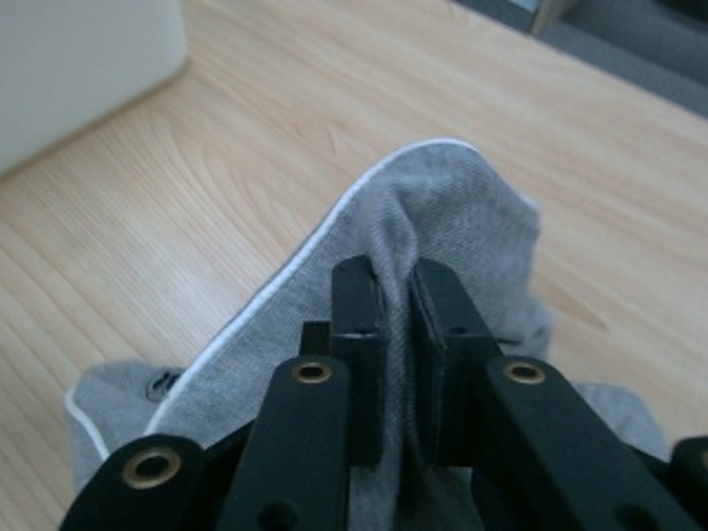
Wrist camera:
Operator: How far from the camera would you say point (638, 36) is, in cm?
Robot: Approximately 141.8 cm.
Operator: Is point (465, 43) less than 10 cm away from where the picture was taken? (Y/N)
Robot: N
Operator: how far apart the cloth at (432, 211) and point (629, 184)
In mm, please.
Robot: My estimate is 218 mm.
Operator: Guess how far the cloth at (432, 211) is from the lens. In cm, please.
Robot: About 11.6 cm.
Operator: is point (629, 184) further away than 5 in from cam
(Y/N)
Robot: Y
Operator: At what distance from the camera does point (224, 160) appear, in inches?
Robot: 10.8 in from the camera.
